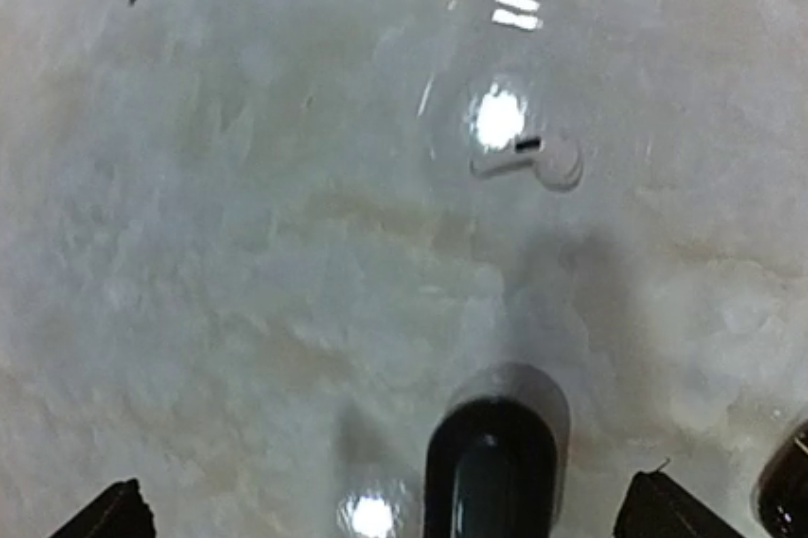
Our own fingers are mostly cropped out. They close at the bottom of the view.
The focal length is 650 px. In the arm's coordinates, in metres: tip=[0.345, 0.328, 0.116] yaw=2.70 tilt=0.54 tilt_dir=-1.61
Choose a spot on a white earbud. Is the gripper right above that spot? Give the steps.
White earbud: at (555, 158)
Going straight down, the gripper lands at: (463, 374)
Error right in the picture ~ 0.031 m
Error up in the picture ~ 0.066 m
Picture right, in the arm's axes = (cos(yaw), sin(yaw)) = (cos(2.70), sin(2.70)) = (-0.904, 0.427)
Picture up, in the arm's axes = (-sin(yaw), cos(yaw)) = (-0.427, -0.904)
Move = error right * picture right + error up * picture up = 0.031 * (-0.904, 0.427) + 0.066 * (-0.427, -0.904) = (-0.056, -0.046) m
New position = tip + move = (0.345, 0.328) + (-0.056, -0.046) = (0.289, 0.282) m
Length of the move = sqrt((-0.056)**2 + (-0.046)**2) = 0.072 m
Lined up (within 0.02 m)? 0.072 >= 0.02, so no
